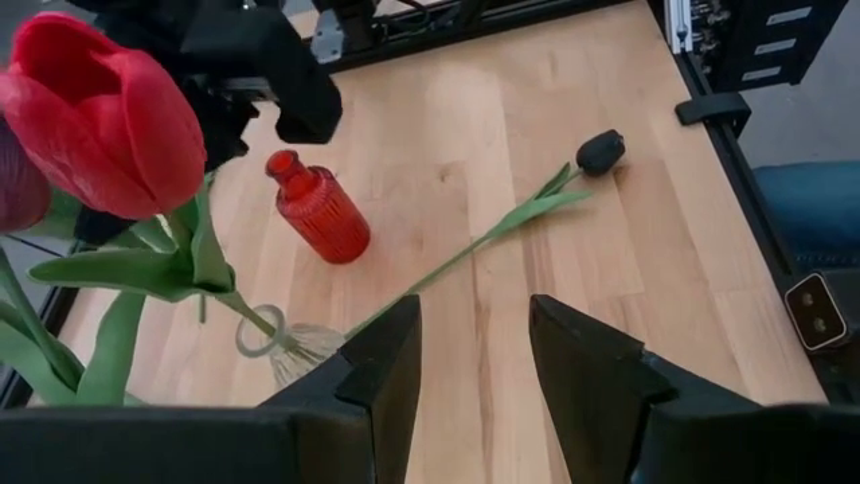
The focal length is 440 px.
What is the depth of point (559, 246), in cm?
39.4
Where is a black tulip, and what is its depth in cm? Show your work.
Location: (601, 149)
Opposite edges: (583, 170), (619, 134)
Apparent size = sqrt((619 - 583)^2 + (170 - 134)^2) = 51 px
Real size: about 4.5 cm
Distance = focal length * real size / apparent size = 440 * 4.5 / 51 = 38.8 cm
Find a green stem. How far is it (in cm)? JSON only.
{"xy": [63, 367], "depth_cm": 17.0}
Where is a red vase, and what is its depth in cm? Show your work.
Location: (317, 209)
Opposite edges: (290, 224), (340, 187)
Apparent size = sqrt((340 - 290)^2 + (224 - 187)^2) = 62 px
Real size: about 5.5 cm
Distance = focal length * real size / apparent size = 440 * 5.5 / 62 = 39.0 cm
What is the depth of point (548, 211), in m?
0.40
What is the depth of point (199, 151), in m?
0.10
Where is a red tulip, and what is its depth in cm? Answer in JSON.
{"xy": [100, 114], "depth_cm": 8.0}
